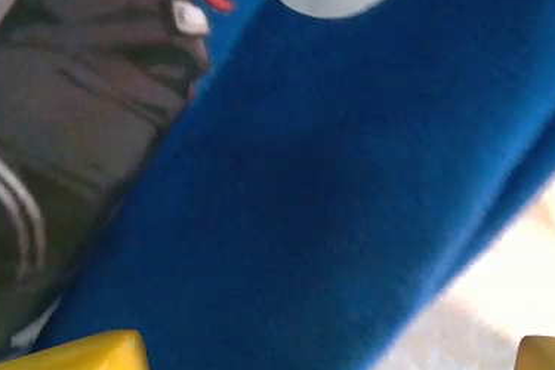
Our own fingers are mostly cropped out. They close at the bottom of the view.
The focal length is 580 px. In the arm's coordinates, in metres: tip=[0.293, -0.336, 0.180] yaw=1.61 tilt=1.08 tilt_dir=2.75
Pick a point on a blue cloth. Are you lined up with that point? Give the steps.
Blue cloth: pixel (354, 153)
Going straight down, the gripper lands at: (331, 363)
Gap right in the image ≈ -0.010 m, after correcting for the viewing angle (in raw pixels, the point is right of the landing spot)
Gap up in the image ≈ 0.027 m
Image right, in the arm's axes = (cos(yaw), sin(yaw)) = (cos(1.61), sin(1.61)) = (-0.039, 0.999)
Image up, in the arm's axes = (-sin(yaw), cos(yaw)) = (-0.999, -0.039)
Move = gap right × image right + gap up × image up = -0.010 × (-0.039, 0.999) + 0.027 × (-0.999, -0.039) = (-0.027, -0.011) m
Target = tip + move = (0.293, -0.336) + (-0.027, -0.011) = (0.266, -0.347) m
Distance to move = √((-0.027)² + (-0.011)²) = 0.029 m
Lined up (within 0.02 m)? 0.029 ≥ 0.02, so no
